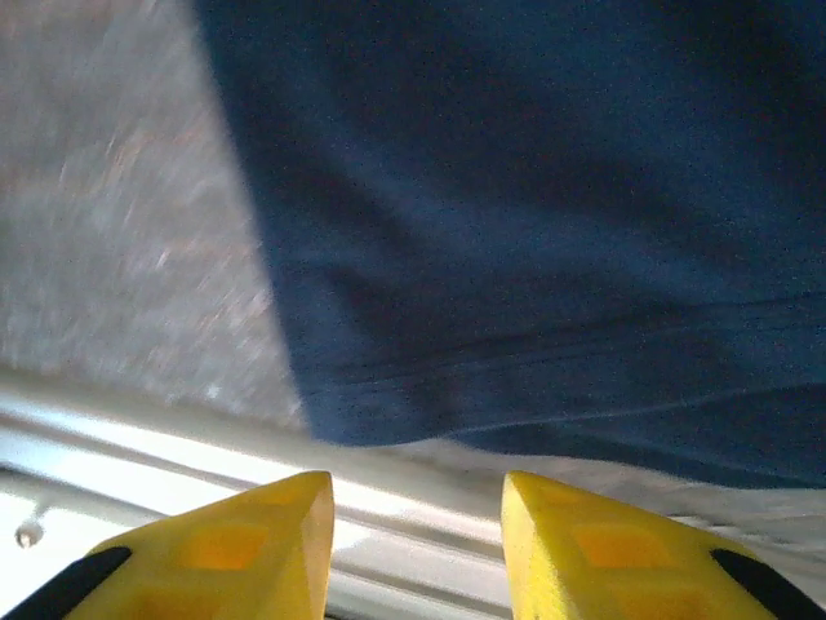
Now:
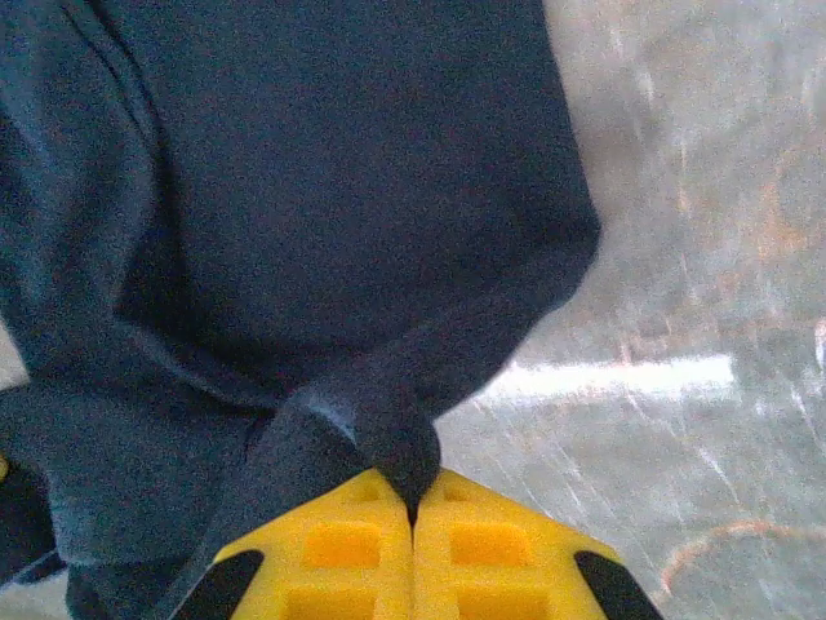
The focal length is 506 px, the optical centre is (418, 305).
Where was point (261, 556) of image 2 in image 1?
on the gripper
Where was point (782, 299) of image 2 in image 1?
out of view
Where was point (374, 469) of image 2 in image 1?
on the gripper
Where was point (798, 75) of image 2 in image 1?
out of view
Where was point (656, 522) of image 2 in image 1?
out of view
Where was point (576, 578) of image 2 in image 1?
on the gripper
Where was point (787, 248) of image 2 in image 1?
out of view
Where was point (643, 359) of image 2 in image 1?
out of view
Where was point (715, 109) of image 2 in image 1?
out of view
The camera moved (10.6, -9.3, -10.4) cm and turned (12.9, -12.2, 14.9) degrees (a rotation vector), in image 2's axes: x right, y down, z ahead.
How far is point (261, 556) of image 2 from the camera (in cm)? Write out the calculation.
In image 1: it moves with the camera, so can't triangulate
Depth by eye ≈ 6.2 cm
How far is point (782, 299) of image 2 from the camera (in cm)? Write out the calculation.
In image 1: out of view, so can't triangulate
Depth by eye ≈ 13.1 cm
